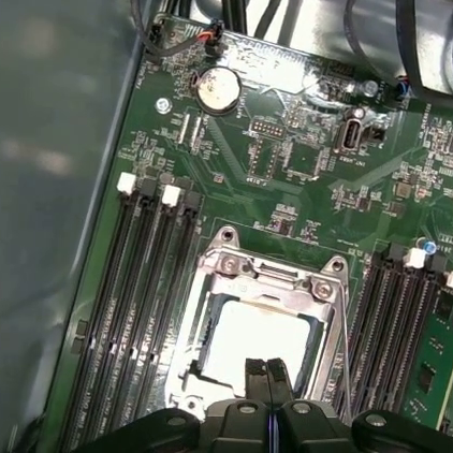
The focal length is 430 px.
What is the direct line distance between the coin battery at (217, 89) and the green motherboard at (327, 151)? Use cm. ~6.1 cm
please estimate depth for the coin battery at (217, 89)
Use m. ~0.200 m
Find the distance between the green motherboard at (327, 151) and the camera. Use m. ~0.207 m
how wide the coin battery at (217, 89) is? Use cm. ~2.1 cm
